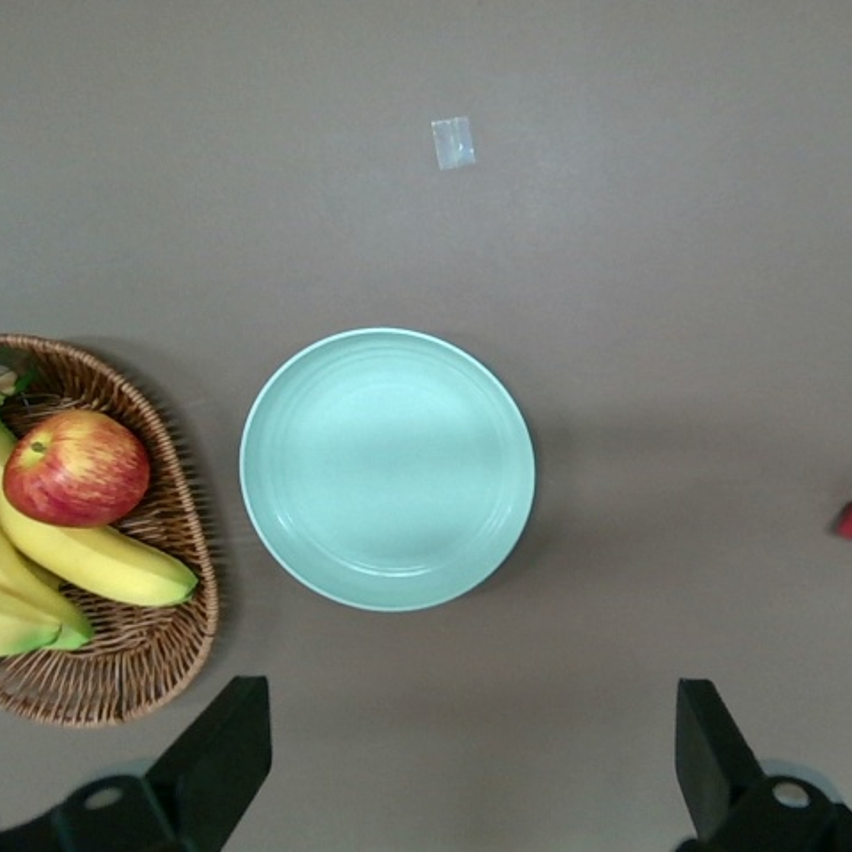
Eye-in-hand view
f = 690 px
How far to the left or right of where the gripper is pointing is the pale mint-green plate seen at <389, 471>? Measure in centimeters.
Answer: 8.1 centimeters to the left.
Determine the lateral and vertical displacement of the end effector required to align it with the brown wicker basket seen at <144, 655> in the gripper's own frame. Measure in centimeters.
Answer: 26.4 centimeters to the left, 12.9 centimeters down.
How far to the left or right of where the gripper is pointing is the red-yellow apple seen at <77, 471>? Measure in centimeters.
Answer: 25.3 centimeters to the left.
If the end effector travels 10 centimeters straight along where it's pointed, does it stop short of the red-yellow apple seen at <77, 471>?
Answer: Yes.
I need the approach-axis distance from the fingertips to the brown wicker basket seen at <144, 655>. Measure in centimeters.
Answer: 32.5 centimeters.
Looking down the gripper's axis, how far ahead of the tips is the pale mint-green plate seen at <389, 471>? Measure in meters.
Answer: 0.321 meters.
